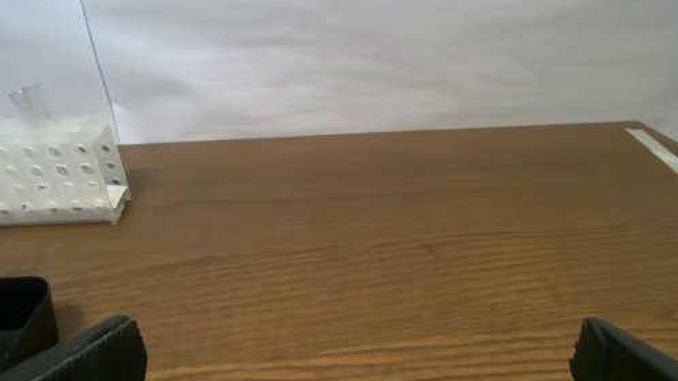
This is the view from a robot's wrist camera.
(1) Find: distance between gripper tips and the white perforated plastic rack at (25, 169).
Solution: 44.0 cm.
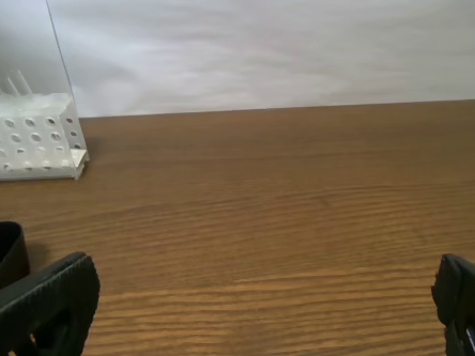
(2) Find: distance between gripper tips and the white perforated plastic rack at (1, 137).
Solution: 44.2 cm.
